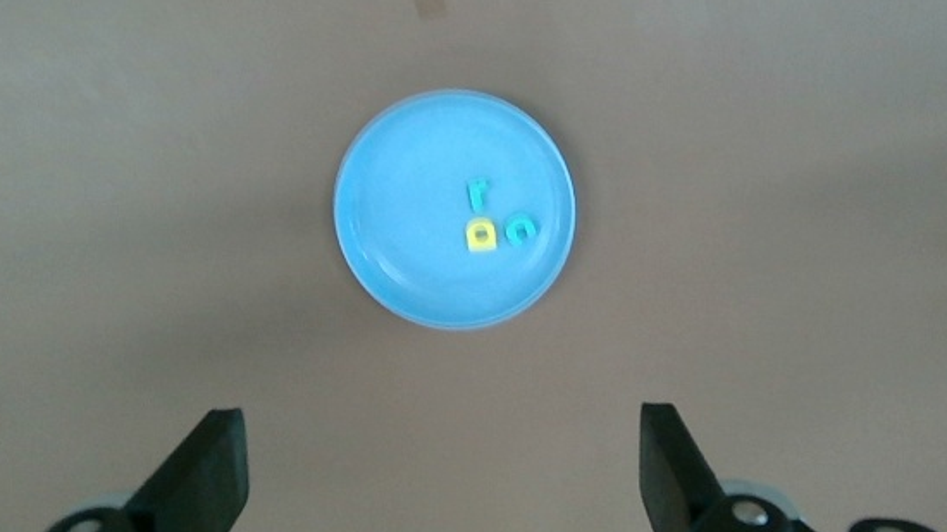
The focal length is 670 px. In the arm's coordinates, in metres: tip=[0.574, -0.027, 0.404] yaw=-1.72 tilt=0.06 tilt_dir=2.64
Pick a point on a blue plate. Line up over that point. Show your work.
Blue plate: pixel (455, 197)
Where the gripper would land: (486, 176)
Error right in the image ≈ -0.027 m
Error up in the image ≈ -0.017 m
Image right, in the arm's axes = (cos(yaw), sin(yaw)) = (cos(-1.72), sin(-1.72)) = (-0.149, -0.989)
Image up, in the arm's axes = (-sin(yaw), cos(yaw)) = (0.989, -0.149)
Move = error right * image right + error up * image up = -0.027 * (-0.149, -0.989) + (-0.017) * (0.989, -0.149) = (-0.013, 0.029) m
New position = tip + move = (0.574, -0.027) + (-0.013, 0.029) = (0.561, 0.002) m
Distance to move = sqrt((-0.013)^2 + 0.029^2) = 0.032 m
Lined up before the move (within 0.02 m)? 0.032 >= 0.02, so no
